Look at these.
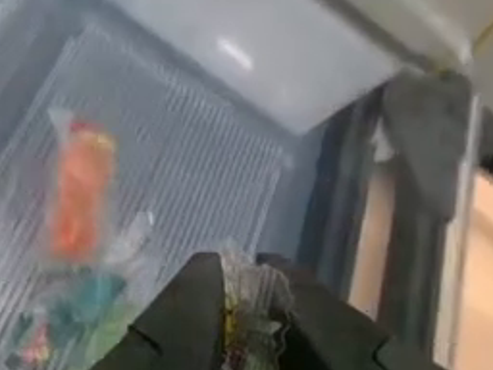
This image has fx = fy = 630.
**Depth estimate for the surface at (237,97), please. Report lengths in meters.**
About 0.295 m

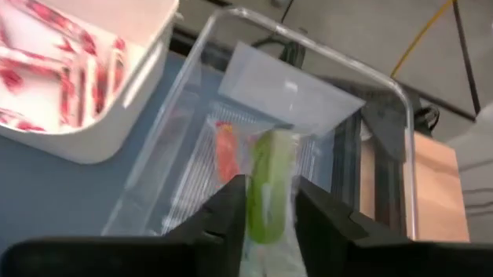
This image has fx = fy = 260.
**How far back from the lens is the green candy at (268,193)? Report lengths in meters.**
About 0.100 m

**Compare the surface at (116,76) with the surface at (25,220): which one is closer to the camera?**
The surface at (25,220)

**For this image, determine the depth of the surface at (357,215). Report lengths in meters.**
About 0.070 m

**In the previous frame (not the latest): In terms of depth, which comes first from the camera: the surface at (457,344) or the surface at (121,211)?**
The surface at (121,211)

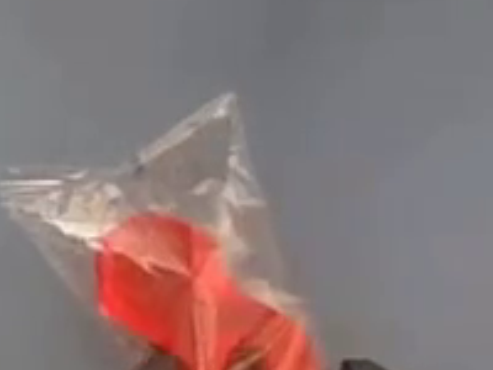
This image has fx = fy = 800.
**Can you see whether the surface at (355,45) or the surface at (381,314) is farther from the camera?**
The surface at (355,45)

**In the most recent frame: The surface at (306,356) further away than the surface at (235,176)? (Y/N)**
N

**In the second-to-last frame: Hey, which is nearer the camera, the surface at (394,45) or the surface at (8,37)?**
The surface at (8,37)

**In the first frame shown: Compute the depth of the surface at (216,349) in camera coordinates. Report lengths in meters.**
About 0.072 m

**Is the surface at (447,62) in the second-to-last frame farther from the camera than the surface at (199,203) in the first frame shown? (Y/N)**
Y

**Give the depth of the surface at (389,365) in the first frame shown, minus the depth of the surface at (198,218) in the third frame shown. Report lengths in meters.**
-0.050 m

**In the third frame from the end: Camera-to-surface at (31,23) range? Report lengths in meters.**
About 0.256 m

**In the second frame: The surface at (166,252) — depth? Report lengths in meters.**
About 0.035 m

